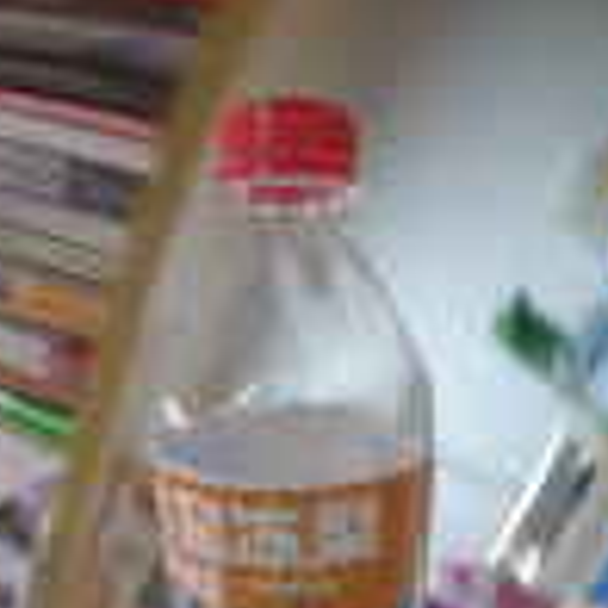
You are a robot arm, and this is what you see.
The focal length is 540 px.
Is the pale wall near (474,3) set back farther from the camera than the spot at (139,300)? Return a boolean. true
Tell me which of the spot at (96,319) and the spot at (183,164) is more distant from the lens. the spot at (96,319)
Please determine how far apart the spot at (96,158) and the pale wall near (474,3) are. around 17 inches
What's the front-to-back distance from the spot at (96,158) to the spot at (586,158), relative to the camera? around 10 inches
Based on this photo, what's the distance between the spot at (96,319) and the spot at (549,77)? around 20 inches
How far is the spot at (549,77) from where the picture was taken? around 19 inches
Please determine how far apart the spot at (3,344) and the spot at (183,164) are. around 7 inches
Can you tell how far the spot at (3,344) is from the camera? around 12 inches
